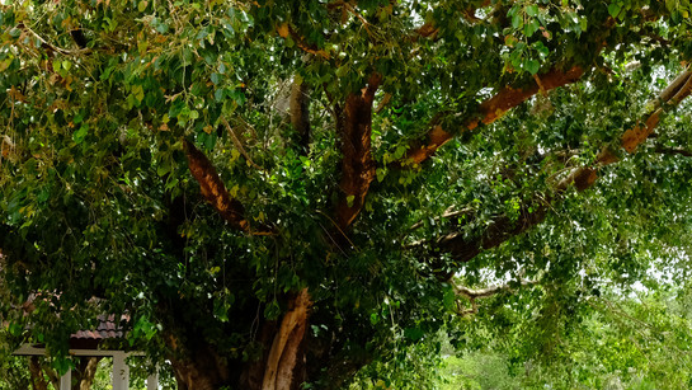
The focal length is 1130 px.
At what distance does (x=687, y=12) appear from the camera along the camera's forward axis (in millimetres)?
8498

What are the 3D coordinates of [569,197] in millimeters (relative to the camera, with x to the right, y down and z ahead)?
(2569, 30, 13275)

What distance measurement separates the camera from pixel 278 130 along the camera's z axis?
12861 millimetres

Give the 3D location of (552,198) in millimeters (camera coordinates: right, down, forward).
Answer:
(2361, 44, 13160)

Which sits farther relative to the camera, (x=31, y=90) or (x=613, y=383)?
(x=613, y=383)

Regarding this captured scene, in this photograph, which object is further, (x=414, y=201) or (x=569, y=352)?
(x=569, y=352)

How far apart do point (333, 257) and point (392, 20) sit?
2.98m

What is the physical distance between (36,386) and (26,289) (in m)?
12.6

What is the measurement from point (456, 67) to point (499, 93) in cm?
53

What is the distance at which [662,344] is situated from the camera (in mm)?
18860

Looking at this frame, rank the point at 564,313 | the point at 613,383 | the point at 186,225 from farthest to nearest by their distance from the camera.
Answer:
the point at 613,383, the point at 564,313, the point at 186,225

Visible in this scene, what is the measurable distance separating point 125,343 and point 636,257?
7.60m

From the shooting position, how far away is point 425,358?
69.5ft

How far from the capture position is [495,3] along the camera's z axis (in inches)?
355

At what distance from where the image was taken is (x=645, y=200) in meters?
14.4

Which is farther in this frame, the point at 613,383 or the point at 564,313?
the point at 613,383

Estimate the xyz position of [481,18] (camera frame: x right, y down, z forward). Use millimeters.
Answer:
(1227, -1601, 10390)

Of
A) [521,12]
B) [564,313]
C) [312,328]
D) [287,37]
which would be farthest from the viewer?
[564,313]

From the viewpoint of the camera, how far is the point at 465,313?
18.7m

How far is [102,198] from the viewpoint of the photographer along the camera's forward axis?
10.2 metres

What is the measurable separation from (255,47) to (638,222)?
7642mm

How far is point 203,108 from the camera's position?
25.2 ft

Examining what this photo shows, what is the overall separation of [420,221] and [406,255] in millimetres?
1209
